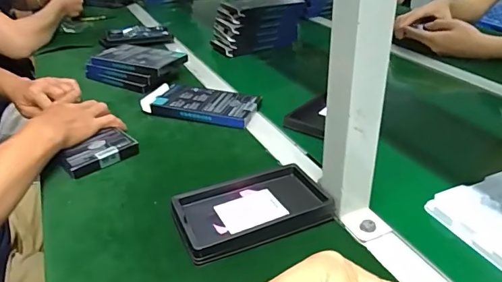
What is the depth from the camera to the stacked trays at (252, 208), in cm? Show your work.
Edges: (179, 233), (319, 186)
True size across the view ≈ 16.1 cm
Size in the image = √((319 - 179)² + (233 - 186)²) = 148 px
Focal length ≈ 420 px
Depth = focal length × true size / size in the image = 420 × 16.1 / 148 = 45.7 cm
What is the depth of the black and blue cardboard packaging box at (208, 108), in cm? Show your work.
Edges: (145, 95), (254, 113)
True size across the view ≈ 18.6 cm
Size in the image = √((254 - 145)² + (113 - 95)²) = 110 px
Depth = focal length × true size / size in the image = 420 × 18.6 / 110 = 71.0 cm
